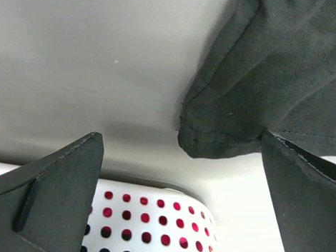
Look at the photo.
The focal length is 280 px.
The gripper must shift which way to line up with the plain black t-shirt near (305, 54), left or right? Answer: The answer is right.
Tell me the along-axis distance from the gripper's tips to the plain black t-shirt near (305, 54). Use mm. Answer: About 13 millimetres.
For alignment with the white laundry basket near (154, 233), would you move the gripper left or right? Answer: Hmm, left.
